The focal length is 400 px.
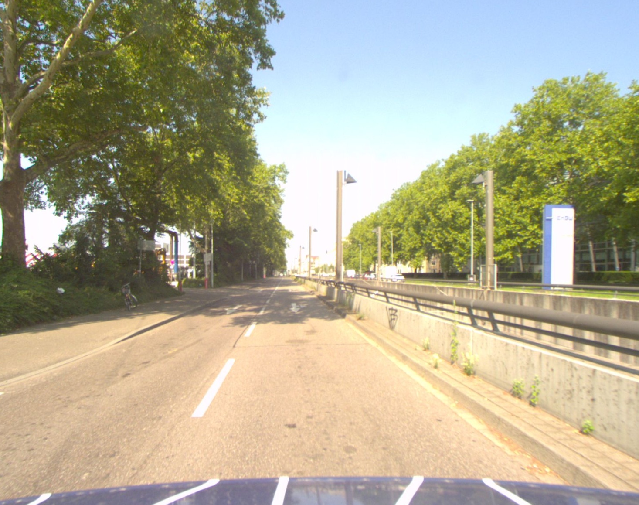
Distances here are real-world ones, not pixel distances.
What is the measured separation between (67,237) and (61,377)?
12741 mm

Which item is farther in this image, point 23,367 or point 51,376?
point 23,367

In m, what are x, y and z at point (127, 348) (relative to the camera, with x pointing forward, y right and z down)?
(9.01, -4.62, 2.29)

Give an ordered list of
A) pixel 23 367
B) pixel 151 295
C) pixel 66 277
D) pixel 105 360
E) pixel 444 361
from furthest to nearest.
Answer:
pixel 151 295, pixel 66 277, pixel 105 360, pixel 23 367, pixel 444 361

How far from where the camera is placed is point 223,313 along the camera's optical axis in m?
17.0

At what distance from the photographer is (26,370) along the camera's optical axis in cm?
675

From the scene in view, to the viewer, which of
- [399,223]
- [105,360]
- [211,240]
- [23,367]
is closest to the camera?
[23,367]

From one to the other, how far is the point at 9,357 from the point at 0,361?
0.30m

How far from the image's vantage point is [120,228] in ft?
58.7

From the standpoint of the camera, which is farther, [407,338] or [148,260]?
[148,260]

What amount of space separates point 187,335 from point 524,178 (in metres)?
33.8

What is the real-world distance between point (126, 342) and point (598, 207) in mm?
31549

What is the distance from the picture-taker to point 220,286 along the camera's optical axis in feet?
135

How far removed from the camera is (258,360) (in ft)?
25.4

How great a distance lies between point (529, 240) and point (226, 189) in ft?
86.4

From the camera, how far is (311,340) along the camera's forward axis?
32.2 ft

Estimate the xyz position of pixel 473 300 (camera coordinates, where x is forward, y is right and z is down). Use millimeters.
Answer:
(22634, 8382, 2703)

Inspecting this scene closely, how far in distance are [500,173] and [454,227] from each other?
9.46 meters

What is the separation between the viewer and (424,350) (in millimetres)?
7095

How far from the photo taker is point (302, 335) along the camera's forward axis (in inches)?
421

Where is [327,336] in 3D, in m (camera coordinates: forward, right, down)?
(10.48, 0.18, 2.25)

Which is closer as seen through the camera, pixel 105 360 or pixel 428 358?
pixel 428 358

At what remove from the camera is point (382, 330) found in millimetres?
10267
